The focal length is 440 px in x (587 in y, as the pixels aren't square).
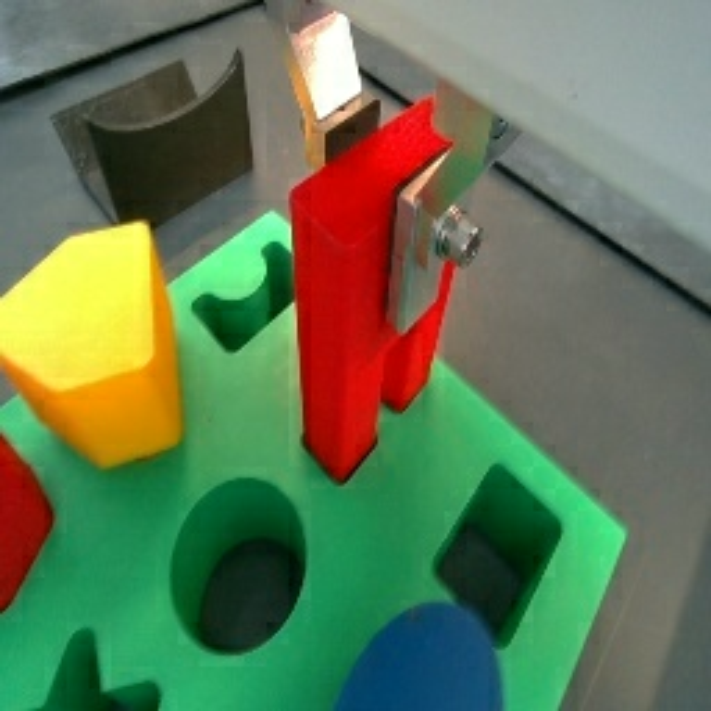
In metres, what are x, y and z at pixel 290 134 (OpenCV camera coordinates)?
(-0.054, -0.159, 0.411)

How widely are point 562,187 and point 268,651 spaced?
1.154 feet

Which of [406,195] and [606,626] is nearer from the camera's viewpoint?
[406,195]

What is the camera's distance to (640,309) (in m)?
0.315

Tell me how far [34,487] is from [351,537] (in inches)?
4.88

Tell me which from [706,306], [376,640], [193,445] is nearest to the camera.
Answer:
[376,640]

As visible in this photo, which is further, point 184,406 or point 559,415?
point 559,415

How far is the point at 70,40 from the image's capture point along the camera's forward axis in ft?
1.452

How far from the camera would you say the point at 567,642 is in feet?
0.524

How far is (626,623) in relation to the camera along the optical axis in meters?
0.210

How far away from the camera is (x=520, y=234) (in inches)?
13.85

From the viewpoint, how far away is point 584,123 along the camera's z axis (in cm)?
6.2

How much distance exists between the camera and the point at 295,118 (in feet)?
1.400

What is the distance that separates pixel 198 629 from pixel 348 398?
0.112 metres

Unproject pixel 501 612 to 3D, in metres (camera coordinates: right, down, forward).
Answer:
(0.074, 0.092, 0.209)

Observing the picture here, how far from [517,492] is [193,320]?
0.171m

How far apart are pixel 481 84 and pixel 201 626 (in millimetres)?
200

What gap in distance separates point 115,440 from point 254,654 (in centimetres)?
7.9

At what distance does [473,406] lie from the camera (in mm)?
209

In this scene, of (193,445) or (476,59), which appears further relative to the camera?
(193,445)

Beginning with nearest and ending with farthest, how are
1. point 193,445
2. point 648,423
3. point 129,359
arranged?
point 129,359
point 193,445
point 648,423

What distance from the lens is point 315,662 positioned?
153mm

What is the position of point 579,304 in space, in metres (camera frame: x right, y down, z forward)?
(0.169, -0.030, 0.315)
